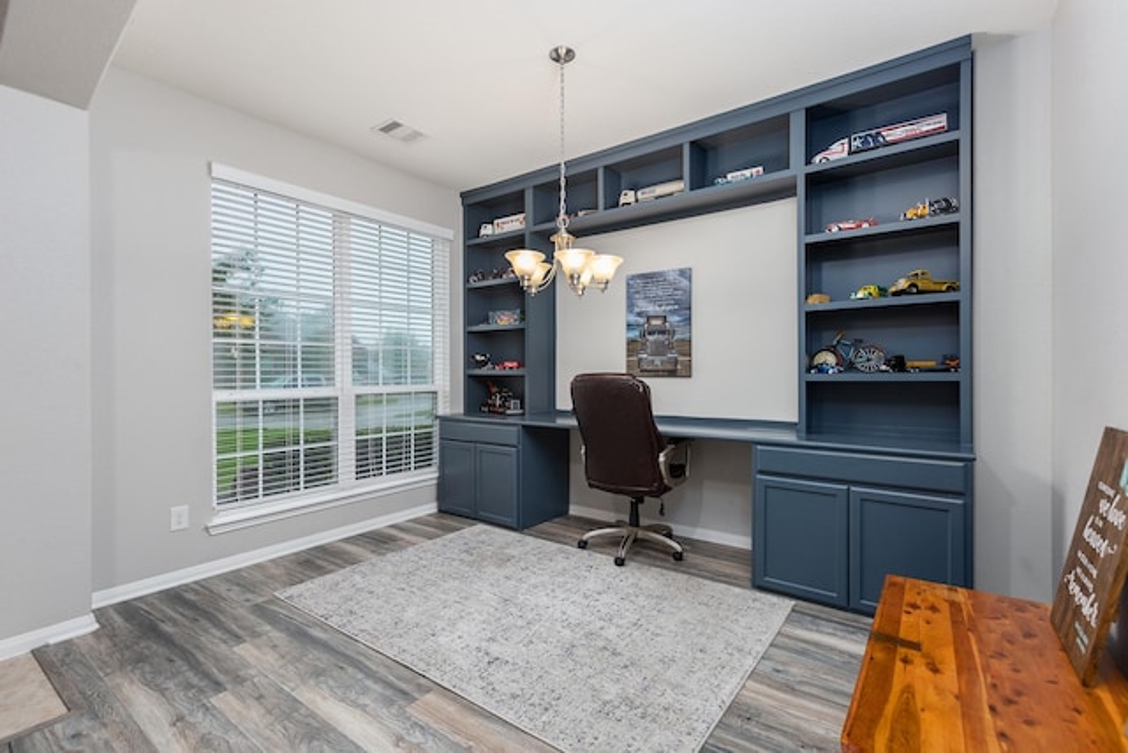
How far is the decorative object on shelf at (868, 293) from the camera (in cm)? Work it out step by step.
Edges: (850, 293), (887, 290)
Physical size ≈ 19.6 cm
Apparent size = √((887 - 850)² + (293 - 290)²) = 37 px
Focal length ≈ 530 px
Distance from the camera = focal length × physical size / apparent size = 530 × 19.6 / 37 = 280.8 cm
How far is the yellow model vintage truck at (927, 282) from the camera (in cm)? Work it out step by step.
Edges: (886, 289), (959, 284)
Physical size ≈ 36.5 cm
Apparent size = √((959 - 886)² + (289 - 284)²) = 73 px
Distance from the camera = focal length × physical size / apparent size = 530 × 36.5 / 73 = 265.0 cm
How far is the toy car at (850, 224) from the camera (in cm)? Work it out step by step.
Edges: (825, 228), (877, 222)
Physical size ≈ 28.9 cm
Apparent size = √((877 - 825)² + (228 - 222)²) = 52 px
Distance from the camera = focal length × physical size / apparent size = 530 × 28.9 / 52 = 294.6 cm
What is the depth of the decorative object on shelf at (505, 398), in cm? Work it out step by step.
Edges: (480, 410), (524, 410)
Physical size ≈ 37.4 cm
Apparent size = 524 - 480 = 44 px
Distance from the camera = focal length × physical size / apparent size = 530 × 37.4 / 44 = 450.5 cm
